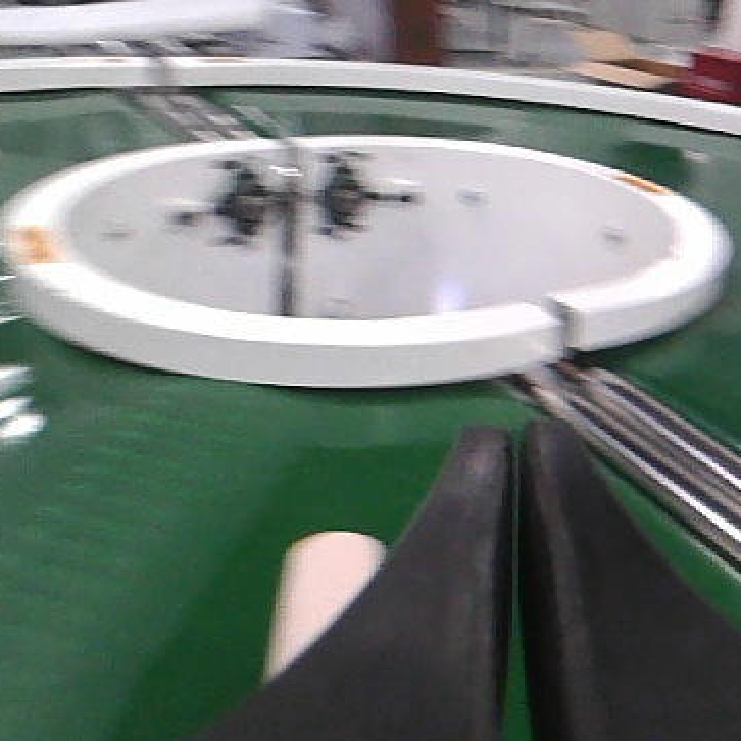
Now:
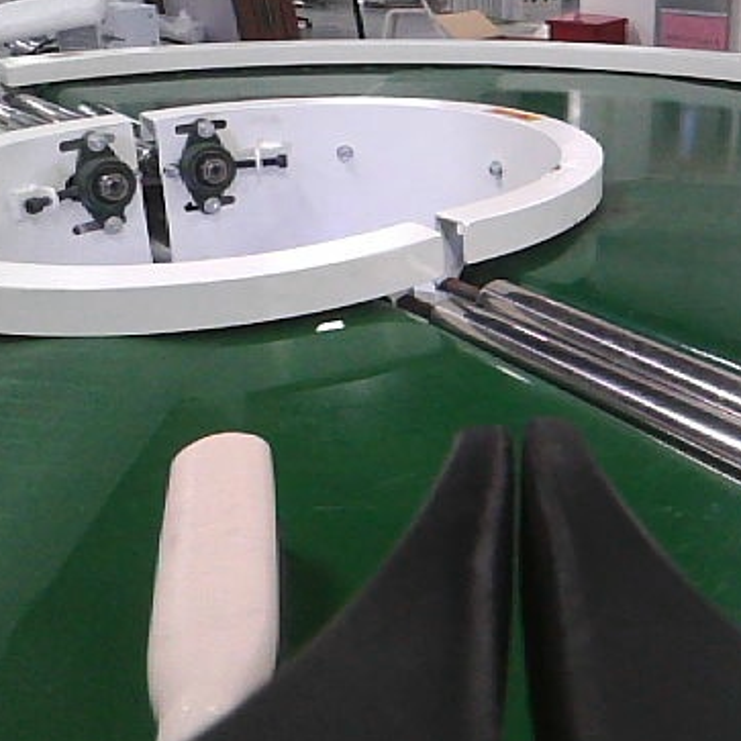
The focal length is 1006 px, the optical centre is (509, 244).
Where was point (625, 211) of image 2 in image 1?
[736, 306]
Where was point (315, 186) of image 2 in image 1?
[441, 226]
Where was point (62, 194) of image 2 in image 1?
[211, 211]
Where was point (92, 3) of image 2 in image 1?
[259, 6]
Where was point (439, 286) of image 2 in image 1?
[546, 366]
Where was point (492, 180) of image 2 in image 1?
[610, 247]
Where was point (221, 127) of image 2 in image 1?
[363, 160]
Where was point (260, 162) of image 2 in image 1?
[394, 197]
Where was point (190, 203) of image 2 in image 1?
[323, 227]
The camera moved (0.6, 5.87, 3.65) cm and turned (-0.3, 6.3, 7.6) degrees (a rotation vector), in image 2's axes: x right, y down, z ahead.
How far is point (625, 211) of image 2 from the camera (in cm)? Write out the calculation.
In image 1: (736, 306)
Lens distortion: small
Corrected for the turn = (736, 306) rotated by (0.3, -6.3, -7.6) degrees = (628, 277)
Shift in y = 277 - 211 = 66 px
Pixels from centre = 277 - 244 = 33 px
Depth = (focal length · move down - pixels from centre · move ahead) / shift = (1006 · 5.87 - 33 · 3.65) / 66 = (5905.22 - 120.45) / 66 = 5784.77 / 66 = 87.6 cm
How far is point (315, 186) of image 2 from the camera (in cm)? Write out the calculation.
In image 1: (441, 226)
Lens distortion: small
Corrected for the turn = (441, 226) rotated by (0.3, -6.3, -7.6) degrees = (327, 237)
Shift in y = 237 - 186 = 51 px
Pixels from centre = 237 - 244 = -7 px
Depth = (focal length · move down - pixels from centre · move ahead) / shift = (1006 · 5.87 - (-7) · 3.65) / 51 = (5905.22 - (-25.55)) / 51 = 5930.77 / 51 = 116.3 cm
